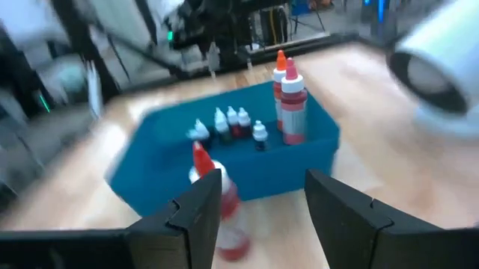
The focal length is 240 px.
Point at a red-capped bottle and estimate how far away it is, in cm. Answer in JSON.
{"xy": [293, 90], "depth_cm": 30.0}
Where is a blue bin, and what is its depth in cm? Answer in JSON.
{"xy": [150, 180], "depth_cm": 24.8}
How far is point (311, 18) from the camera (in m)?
4.077
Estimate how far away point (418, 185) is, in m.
0.252
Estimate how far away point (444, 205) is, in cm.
22.8
